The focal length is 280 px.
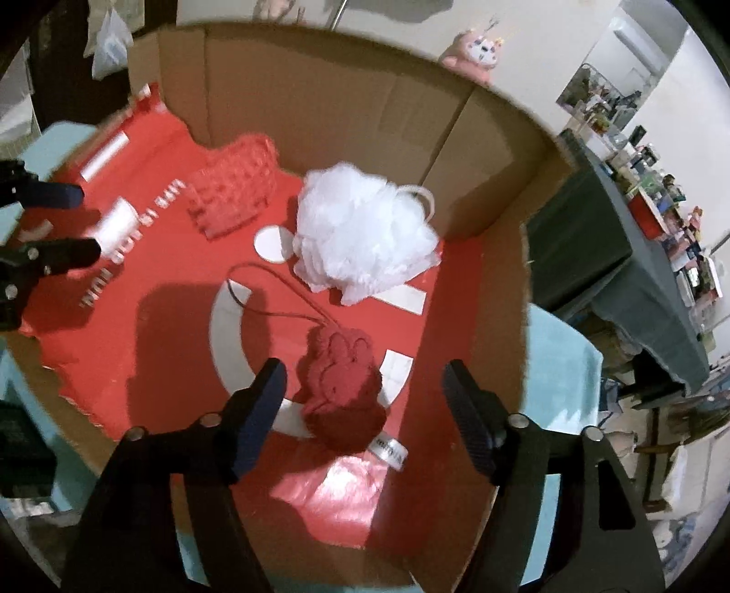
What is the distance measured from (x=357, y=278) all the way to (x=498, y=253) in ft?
0.339

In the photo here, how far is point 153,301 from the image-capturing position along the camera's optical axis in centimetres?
15.1

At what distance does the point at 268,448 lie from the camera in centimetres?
13.4

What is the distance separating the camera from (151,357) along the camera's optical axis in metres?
0.135

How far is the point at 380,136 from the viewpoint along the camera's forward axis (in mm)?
180

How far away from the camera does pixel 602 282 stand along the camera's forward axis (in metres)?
0.433

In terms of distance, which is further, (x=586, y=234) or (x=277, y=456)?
(x=586, y=234)

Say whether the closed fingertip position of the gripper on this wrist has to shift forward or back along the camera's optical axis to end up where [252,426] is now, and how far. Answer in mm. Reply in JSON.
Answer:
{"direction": "back", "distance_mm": 54}

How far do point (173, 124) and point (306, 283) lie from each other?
0.219 m

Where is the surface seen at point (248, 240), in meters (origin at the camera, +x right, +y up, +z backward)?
(-0.082, 0.037, -0.191)

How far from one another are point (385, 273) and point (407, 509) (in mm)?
140

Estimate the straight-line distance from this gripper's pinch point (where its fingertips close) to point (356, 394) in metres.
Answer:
0.017

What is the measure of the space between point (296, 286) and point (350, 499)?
14.1 cm

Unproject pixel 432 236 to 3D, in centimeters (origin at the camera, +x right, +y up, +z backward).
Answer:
(4.3, 3.4, -16.7)

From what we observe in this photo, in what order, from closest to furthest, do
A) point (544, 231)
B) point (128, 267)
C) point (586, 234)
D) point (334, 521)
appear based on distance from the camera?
point (334, 521), point (128, 267), point (586, 234), point (544, 231)

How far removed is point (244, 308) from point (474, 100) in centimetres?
19.6

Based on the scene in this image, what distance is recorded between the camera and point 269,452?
13.3cm

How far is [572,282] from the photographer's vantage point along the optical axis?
0.517 meters

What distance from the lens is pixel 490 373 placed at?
0.136 m

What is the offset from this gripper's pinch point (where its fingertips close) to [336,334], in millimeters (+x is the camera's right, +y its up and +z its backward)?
(-16, 12, -27)

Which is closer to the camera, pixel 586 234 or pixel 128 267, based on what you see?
pixel 128 267

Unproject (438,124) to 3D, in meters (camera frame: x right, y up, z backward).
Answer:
(0.051, 0.111, -0.159)

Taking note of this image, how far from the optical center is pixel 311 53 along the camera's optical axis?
136mm

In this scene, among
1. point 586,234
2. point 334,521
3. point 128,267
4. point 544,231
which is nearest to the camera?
point 334,521

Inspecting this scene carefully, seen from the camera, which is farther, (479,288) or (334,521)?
(479,288)

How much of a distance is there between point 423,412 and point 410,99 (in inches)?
7.83

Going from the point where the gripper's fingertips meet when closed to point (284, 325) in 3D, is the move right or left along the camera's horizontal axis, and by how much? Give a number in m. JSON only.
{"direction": "left", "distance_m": 0.050}
